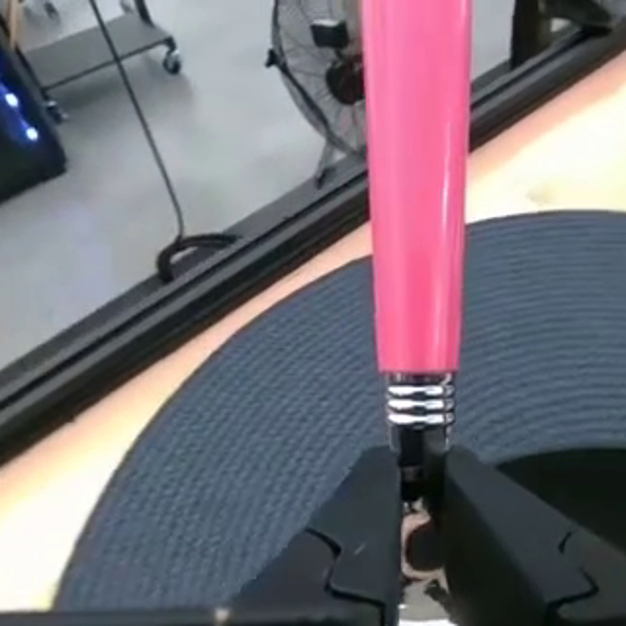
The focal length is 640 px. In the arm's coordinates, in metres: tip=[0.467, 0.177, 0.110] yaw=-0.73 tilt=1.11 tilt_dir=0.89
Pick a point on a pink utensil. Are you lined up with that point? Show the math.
Pink utensil: at (421, 177)
Going straight down, the gripper lands at: (413, 469)
Error right in the picture ≈ 0.004 m
Error up in the picture ≈ 0.020 m
Picture right, in the arm's axes = (cos(yaw), sin(yaw)) = (cos(-0.73), sin(-0.73)) = (0.745, -0.667)
Picture up, in the arm's axes = (-sin(yaw), cos(yaw)) = (0.667, 0.745)
Move = error right · picture right + error up · picture up = 0.004 · (0.745, -0.667) + 0.020 · (0.667, 0.745) = (0.016, 0.012) m
Goal = tip + move = (0.467, 0.177) + (0.016, 0.012) = (0.483, 0.189) m
Length of the move = √(0.016² + 0.012²) = 0.02000 m
Lined up (within 0.02 m)? 0.02000 ≥ 0.02, so no
